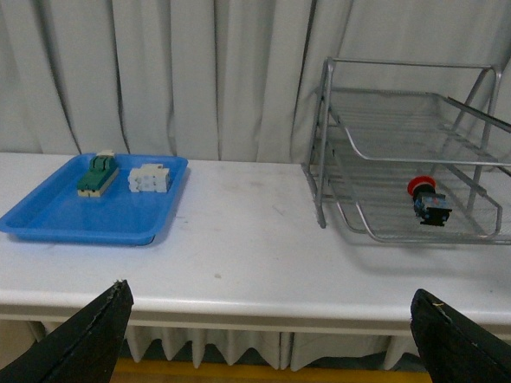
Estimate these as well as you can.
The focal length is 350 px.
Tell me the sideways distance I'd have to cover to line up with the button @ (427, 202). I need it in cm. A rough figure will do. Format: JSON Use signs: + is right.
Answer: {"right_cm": 25}
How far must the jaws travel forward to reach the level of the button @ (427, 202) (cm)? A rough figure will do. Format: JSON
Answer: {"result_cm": 32}
